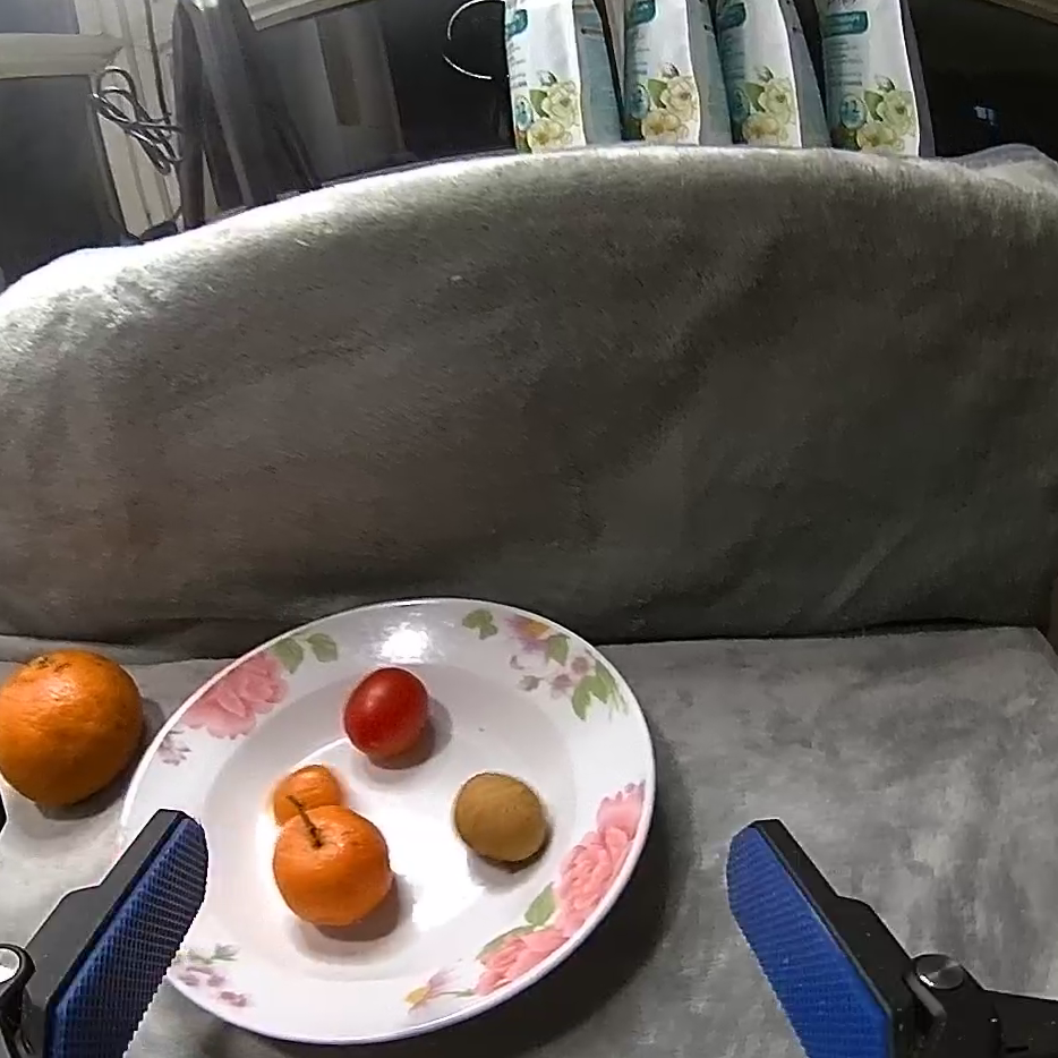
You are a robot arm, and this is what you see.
Imagine wiping the image blank with a sideways stroke beginning at the left border. Does the mandarin at column 334, row 863 vanish ahead of the centre point?
(A) yes
(B) no
A

Which would survive longer if the image were gradually cropped from the left: the red tomato at column 387, row 713 or the large orange at column 65, row 724?
(A) the large orange
(B) the red tomato
B

If something struck the large orange at column 65, row 724 on its right as seen in the photo, would the large orange at column 65, row 724 move toward the middle or the edge of the frame?
(A) the middle
(B) the edge
B

To push the mandarin at column 334, row 863 toward the brown longan at column 501, row 818, which side of the mandarin at column 334, row 863 does my hand go on, left or right, from the camera's view?
(A) left
(B) right
A

